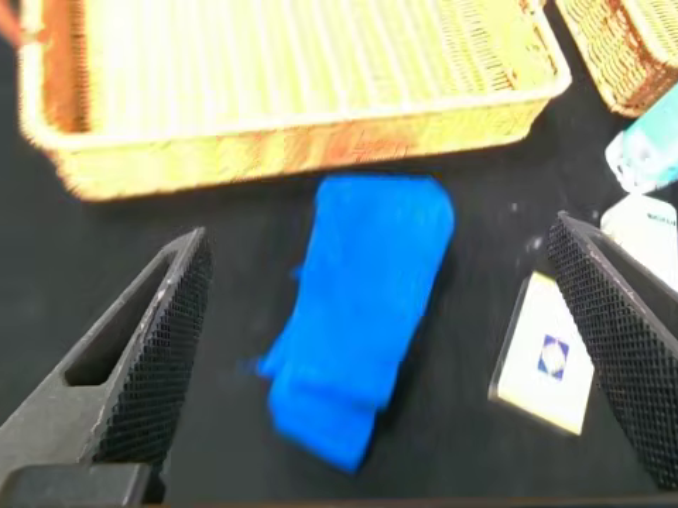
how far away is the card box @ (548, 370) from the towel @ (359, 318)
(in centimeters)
14.0 cm
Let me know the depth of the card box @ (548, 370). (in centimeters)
31.1 cm from the camera.
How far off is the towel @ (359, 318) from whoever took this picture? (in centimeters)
Roughly 28.2 cm.
